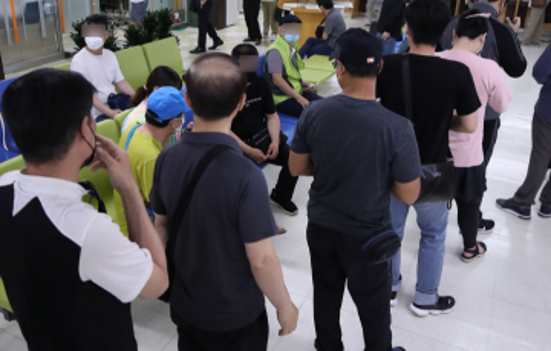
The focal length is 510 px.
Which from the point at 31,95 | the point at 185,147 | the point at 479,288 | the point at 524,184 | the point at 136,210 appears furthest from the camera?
the point at 524,184

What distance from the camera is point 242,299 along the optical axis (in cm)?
169

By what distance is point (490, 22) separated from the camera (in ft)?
11.6

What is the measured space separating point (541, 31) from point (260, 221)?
1263 cm

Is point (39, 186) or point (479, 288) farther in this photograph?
point (479, 288)

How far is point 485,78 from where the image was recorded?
289 cm

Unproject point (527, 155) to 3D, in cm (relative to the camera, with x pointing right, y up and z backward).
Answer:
(256, 21, -559)

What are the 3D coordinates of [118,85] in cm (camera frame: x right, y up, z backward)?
(-142, 81, -443)

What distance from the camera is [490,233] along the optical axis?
4.15 meters

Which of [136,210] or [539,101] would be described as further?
[539,101]

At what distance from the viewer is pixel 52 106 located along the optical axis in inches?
44.3

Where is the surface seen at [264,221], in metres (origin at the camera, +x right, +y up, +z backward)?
(-0.04, -0.14, -1.55)

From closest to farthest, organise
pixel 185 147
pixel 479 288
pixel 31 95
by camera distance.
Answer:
pixel 31 95 → pixel 185 147 → pixel 479 288

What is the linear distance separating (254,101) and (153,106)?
1.25 m

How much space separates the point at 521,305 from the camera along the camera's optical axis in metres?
3.33

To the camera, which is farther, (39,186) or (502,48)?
(502,48)

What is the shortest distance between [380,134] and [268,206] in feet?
2.21

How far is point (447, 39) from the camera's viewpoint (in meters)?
4.12

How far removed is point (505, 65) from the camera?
359cm

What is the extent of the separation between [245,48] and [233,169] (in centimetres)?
211

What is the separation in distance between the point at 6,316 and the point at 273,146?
2.08 m

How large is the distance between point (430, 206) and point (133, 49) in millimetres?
3422

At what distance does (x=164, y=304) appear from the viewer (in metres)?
3.05
